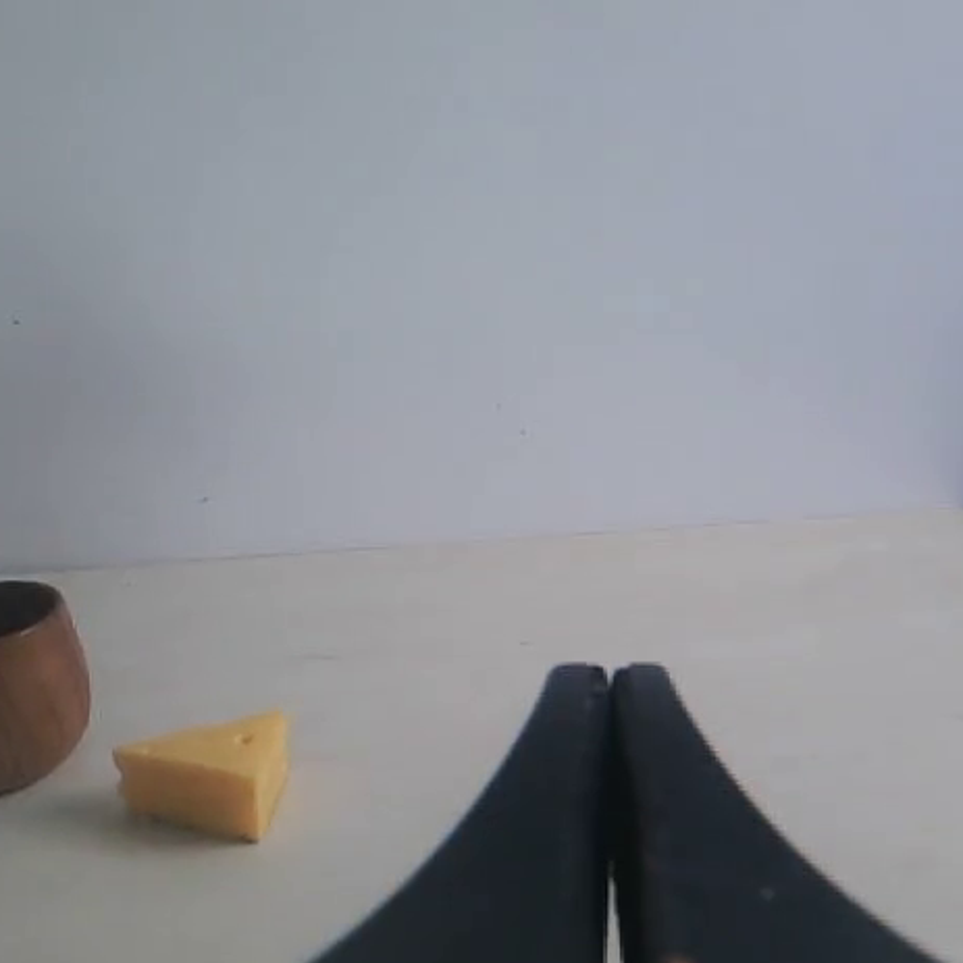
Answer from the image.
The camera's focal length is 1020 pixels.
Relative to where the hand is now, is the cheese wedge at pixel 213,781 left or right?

Left

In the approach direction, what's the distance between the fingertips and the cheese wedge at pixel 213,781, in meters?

0.253 m

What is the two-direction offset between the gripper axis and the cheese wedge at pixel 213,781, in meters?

Left 0.158 m, down 0.201 m

